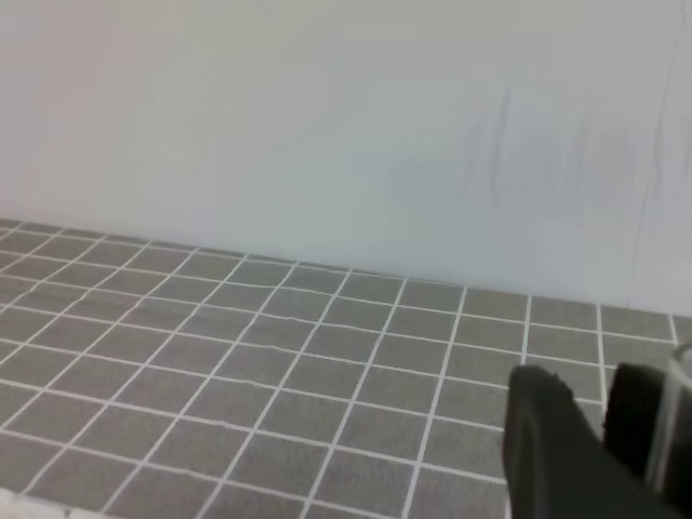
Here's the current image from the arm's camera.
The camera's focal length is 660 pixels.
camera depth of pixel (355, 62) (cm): 47.0
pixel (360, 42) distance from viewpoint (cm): 46.2
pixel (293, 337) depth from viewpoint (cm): 46.2
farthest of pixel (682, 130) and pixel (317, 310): pixel (317, 310)
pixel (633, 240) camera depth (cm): 46.5
